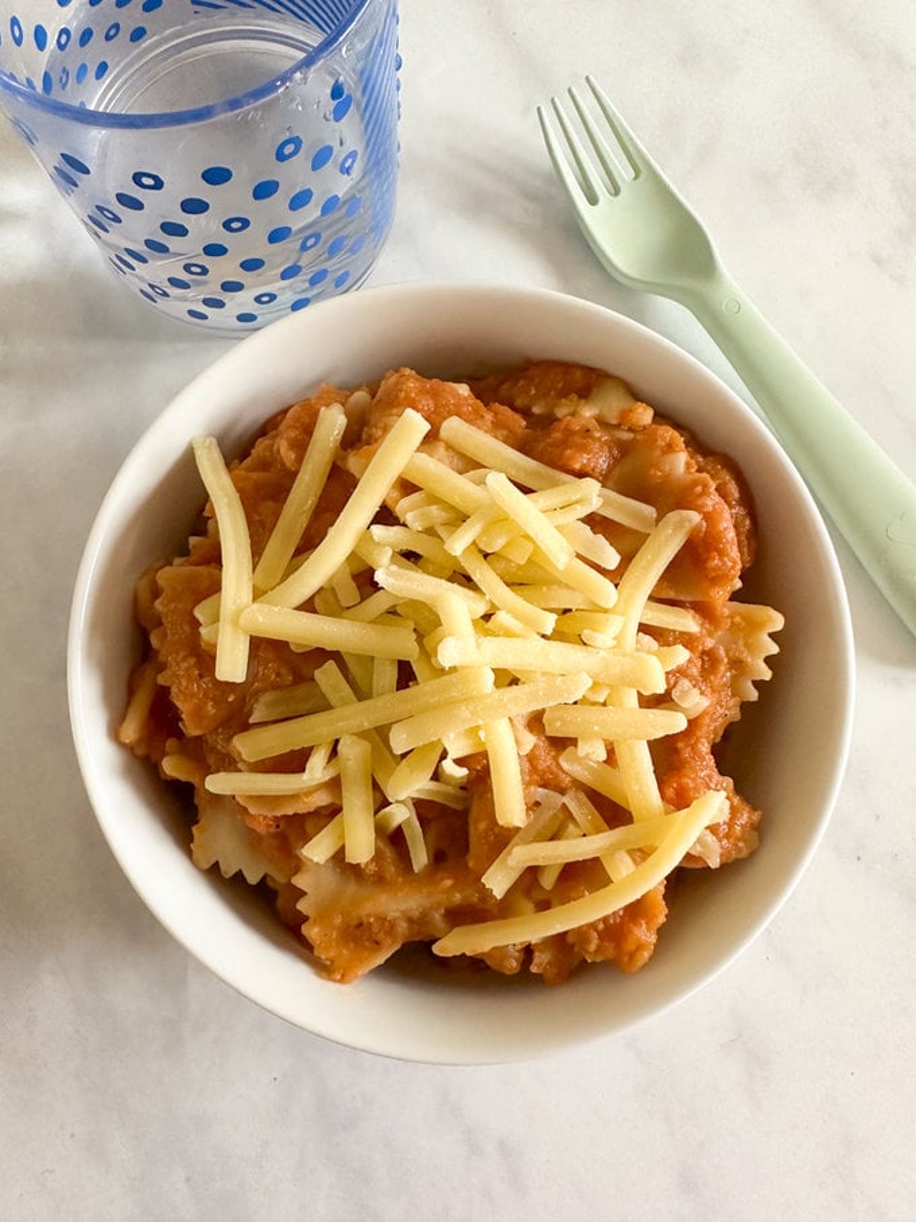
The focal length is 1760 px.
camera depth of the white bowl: 0.328 meters.
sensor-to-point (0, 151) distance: 0.367 meters.
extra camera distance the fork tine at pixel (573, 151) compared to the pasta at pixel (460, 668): 0.075 meters.
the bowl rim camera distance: 0.311 meters.
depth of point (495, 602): 0.295 meters.
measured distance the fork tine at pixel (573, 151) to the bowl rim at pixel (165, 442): 0.112 meters.
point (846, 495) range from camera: 0.347 meters.
